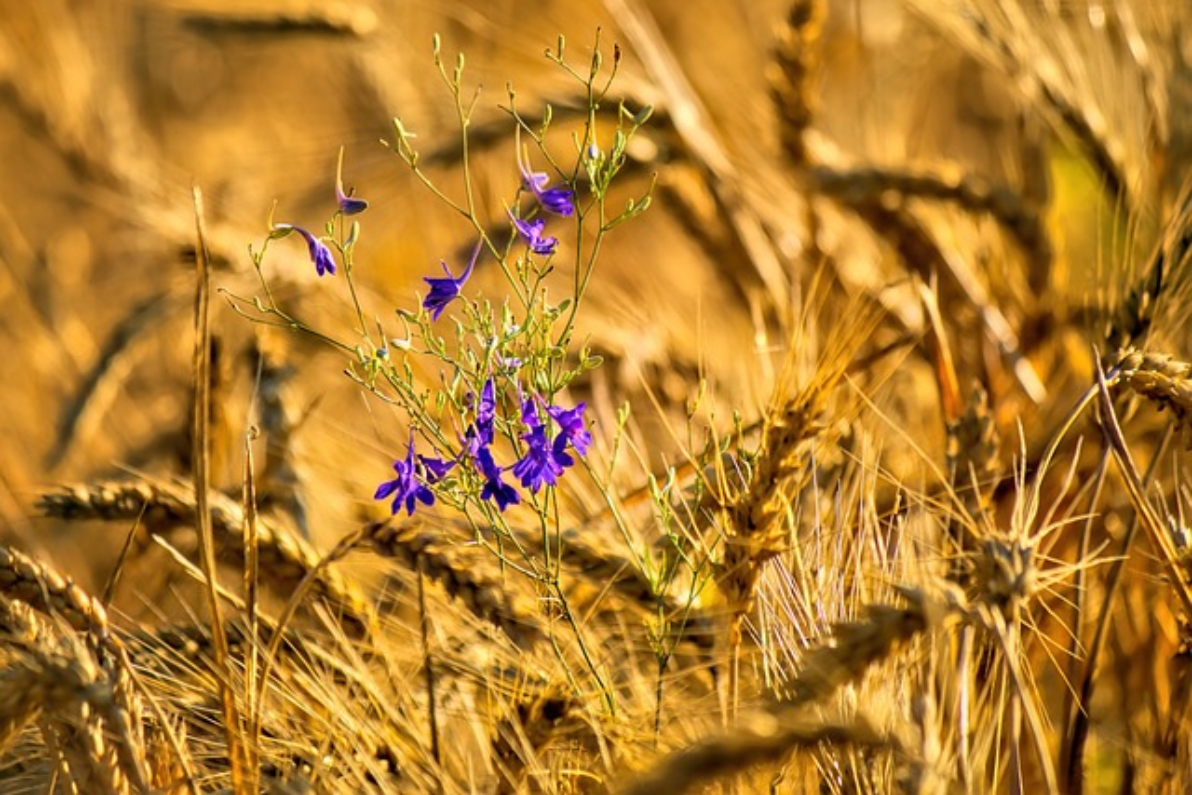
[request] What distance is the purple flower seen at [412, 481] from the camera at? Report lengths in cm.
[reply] 55.5 cm.
